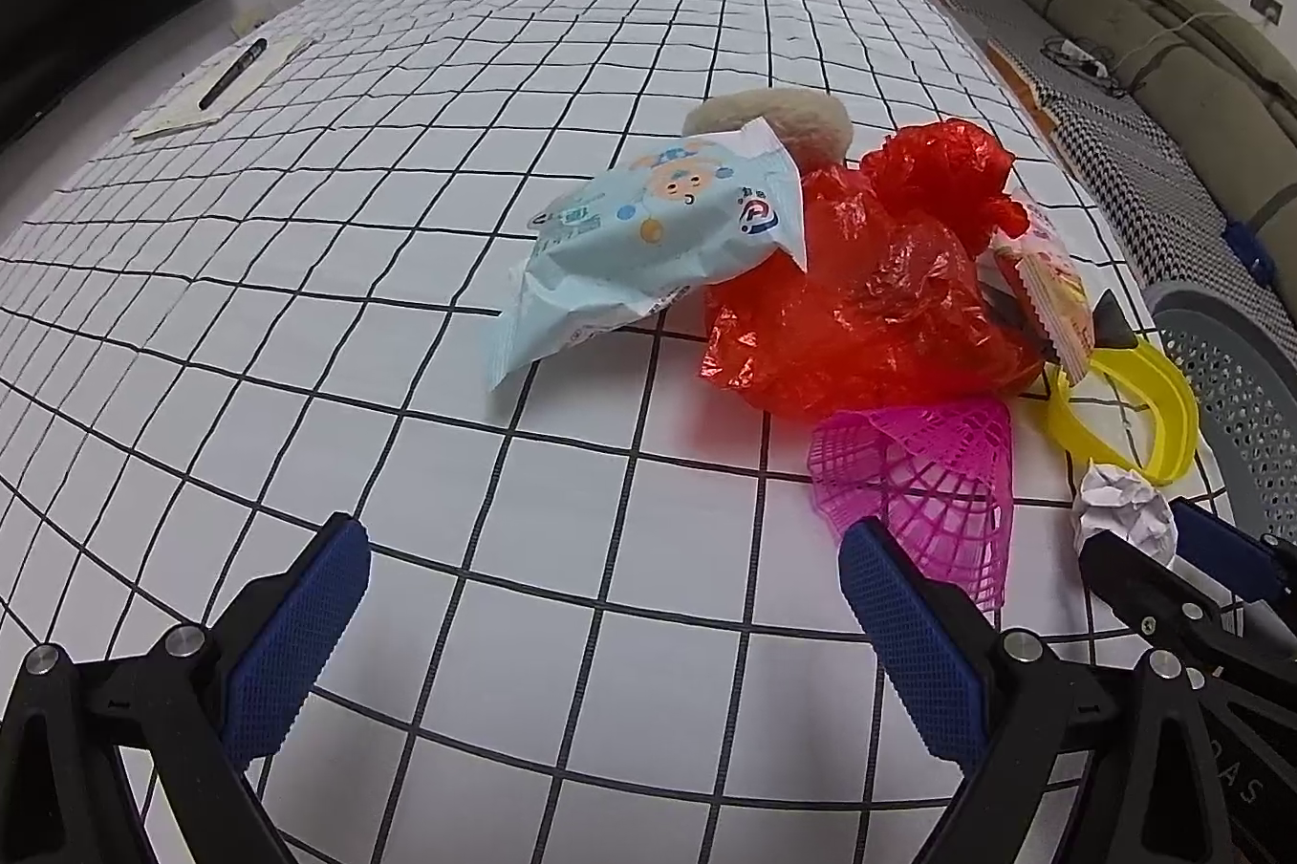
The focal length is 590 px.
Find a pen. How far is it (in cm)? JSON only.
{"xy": [257, 49], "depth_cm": 46.6}
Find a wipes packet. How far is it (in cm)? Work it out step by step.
Pixel: (681, 217)
Opposite edges: (518, 287), (799, 181)
Size in the image = √((799 - 518)² + (287 - 181)²) = 300 px
True size ≈ 8.9 cm
Distance from the camera = focal length · true size / size in the image = 590 · 8.9 / 300 = 17.5 cm
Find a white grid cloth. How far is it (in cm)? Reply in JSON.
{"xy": [602, 713], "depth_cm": 12.7}
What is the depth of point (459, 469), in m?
0.174
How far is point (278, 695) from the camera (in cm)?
6.7
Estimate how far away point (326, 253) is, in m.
0.246
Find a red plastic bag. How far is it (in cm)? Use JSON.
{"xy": [883, 321], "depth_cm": 14.0}
